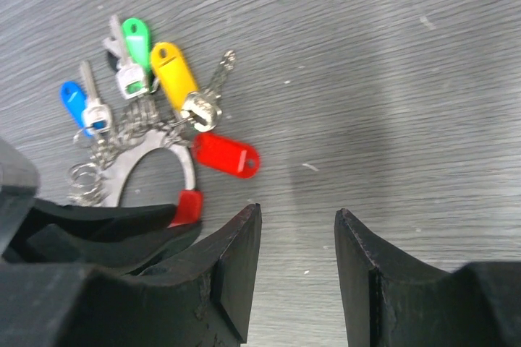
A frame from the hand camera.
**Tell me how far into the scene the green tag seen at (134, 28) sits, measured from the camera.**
20.3 cm

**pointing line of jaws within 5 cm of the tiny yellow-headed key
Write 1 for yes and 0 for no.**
0

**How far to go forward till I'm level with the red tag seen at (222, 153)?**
5.8 cm

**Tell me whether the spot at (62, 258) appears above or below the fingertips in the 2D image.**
below

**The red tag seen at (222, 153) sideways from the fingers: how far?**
left by 4.8 cm

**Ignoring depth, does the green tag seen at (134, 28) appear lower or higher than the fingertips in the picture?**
higher

